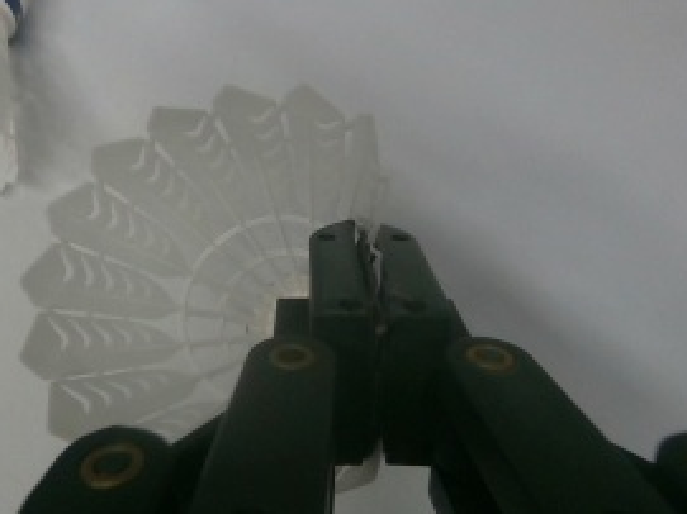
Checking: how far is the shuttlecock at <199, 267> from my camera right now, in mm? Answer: That's 161 millimeters.
